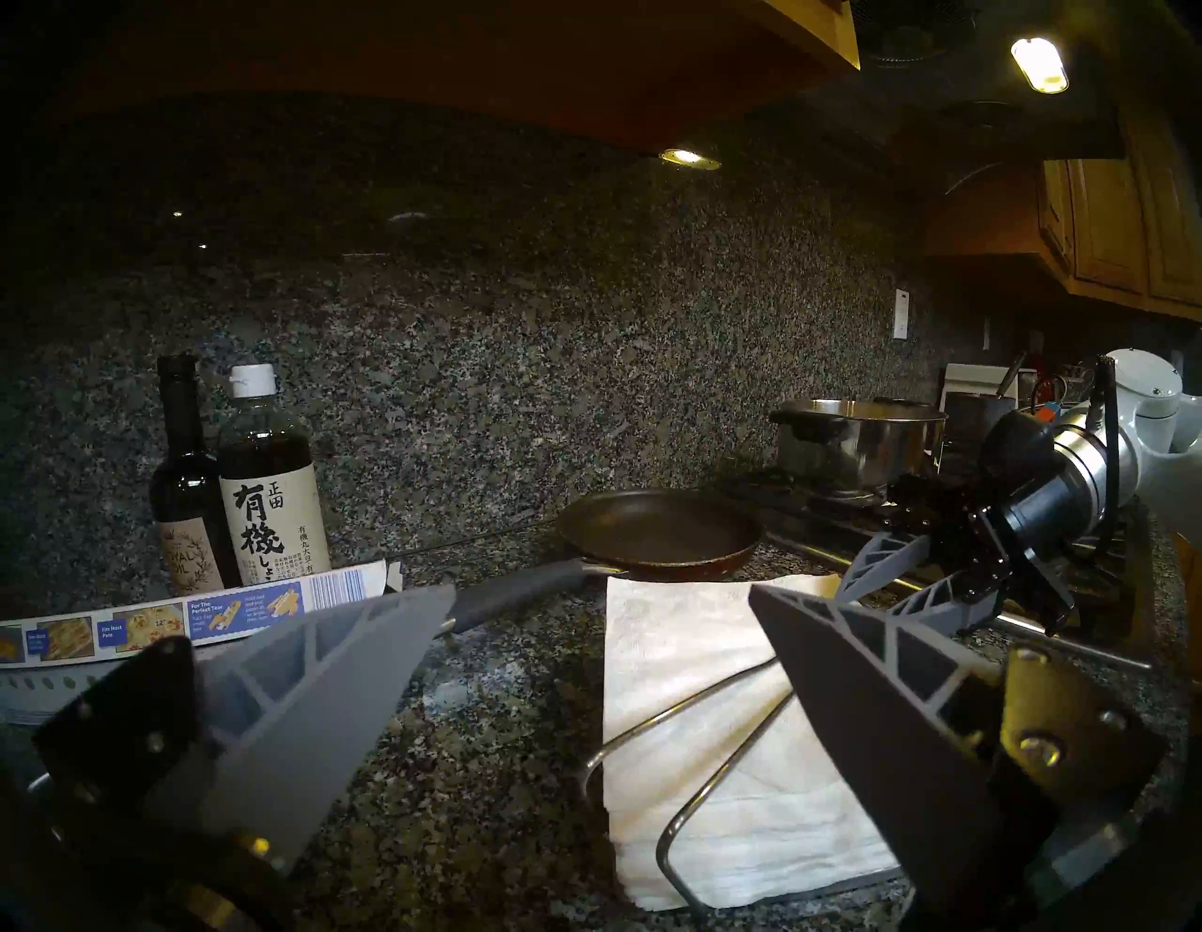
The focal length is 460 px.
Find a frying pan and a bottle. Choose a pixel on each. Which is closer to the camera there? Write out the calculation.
Frying pan: pixel (661, 535), depth: about 48.3 cm
Bottle: pixel (265, 461), depth: about 29.4 cm
Depths: 29.4 < 48.3
Closer to the camera: bottle
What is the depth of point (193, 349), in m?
0.332
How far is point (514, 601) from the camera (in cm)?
28.3
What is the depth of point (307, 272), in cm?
37.2
